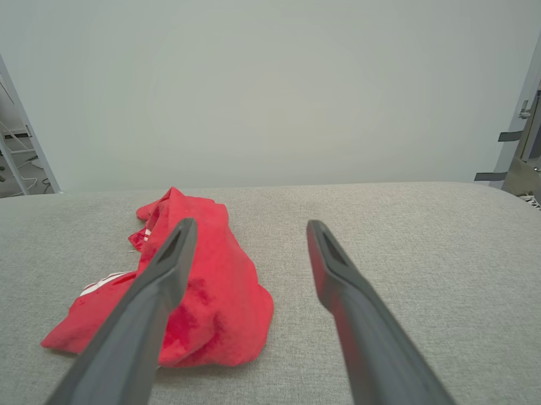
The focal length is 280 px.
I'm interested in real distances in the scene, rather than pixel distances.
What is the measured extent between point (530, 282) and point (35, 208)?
0.694 metres

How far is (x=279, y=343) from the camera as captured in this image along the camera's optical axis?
22.4cm

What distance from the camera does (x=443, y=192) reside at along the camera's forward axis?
18.10 inches

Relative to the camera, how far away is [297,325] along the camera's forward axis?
0.782 feet

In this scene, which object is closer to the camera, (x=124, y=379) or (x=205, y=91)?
(x=124, y=379)

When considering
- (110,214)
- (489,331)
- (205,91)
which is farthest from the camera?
(205,91)

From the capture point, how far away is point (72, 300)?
26.2 centimetres

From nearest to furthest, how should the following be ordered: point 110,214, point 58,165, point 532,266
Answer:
1. point 532,266
2. point 110,214
3. point 58,165

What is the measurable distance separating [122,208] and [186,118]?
1.031 ft

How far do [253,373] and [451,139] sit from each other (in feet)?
2.165

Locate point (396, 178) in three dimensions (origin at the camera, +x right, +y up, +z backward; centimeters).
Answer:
(30.0, 5.8, -69.9)

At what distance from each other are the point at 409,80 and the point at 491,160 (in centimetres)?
27.3

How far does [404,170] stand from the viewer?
68.9 cm

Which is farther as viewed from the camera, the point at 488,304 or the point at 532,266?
the point at 532,266

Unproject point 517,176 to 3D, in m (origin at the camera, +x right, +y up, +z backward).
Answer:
(0.694, 0.074, -0.834)

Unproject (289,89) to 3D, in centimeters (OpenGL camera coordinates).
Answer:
(4.2, 24.7, -61.1)

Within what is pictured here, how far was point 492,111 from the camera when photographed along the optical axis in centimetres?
61.4

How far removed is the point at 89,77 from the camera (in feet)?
2.050

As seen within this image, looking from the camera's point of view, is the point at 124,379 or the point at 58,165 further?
the point at 58,165

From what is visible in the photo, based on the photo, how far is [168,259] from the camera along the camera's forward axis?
87 millimetres

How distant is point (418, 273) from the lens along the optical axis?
0.952 feet

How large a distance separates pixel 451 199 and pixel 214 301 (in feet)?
1.290

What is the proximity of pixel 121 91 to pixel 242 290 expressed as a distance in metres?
0.636
